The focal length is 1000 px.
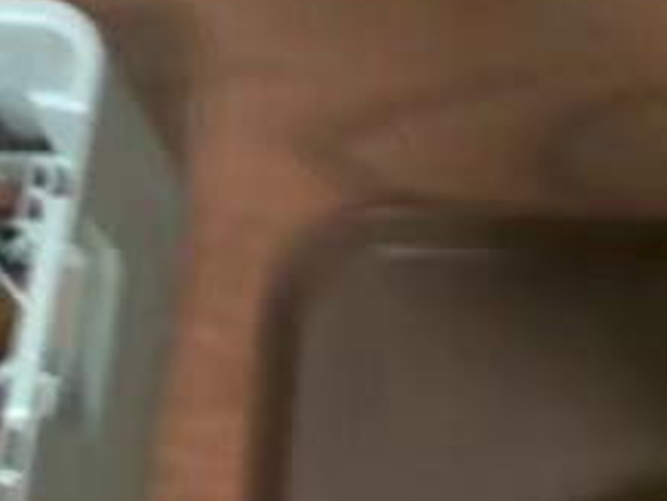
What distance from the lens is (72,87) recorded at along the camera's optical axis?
1.130 feet

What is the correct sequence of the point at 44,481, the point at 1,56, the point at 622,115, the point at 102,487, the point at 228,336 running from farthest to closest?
the point at 622,115, the point at 228,336, the point at 1,56, the point at 102,487, the point at 44,481

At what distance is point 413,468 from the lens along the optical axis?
0.353m

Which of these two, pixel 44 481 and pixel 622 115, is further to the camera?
pixel 622 115

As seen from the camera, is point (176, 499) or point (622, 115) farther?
point (622, 115)

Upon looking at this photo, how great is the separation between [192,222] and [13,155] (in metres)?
0.073

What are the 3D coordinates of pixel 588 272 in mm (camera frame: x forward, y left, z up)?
(378, -98, -8)

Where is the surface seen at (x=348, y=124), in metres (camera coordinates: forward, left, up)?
(0.414, -0.007, 0.051)

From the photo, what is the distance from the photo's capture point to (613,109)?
40.8 cm

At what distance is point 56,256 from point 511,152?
194 mm

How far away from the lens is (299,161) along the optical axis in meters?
0.408

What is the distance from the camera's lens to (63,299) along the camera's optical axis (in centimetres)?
28.7

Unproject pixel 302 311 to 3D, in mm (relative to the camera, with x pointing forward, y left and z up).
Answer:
(381, 11, -24)

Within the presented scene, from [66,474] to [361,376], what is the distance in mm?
121

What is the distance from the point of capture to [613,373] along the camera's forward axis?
36.2 cm

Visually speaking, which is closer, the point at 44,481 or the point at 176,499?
the point at 44,481

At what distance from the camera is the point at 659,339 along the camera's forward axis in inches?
14.39

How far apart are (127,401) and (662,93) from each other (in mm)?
246

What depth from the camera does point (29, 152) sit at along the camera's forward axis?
392mm

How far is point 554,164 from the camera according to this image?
399 millimetres

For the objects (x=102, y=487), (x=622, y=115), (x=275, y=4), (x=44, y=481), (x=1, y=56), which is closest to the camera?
(x=44, y=481)

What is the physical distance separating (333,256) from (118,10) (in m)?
0.152

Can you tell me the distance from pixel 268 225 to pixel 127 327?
0.264 ft
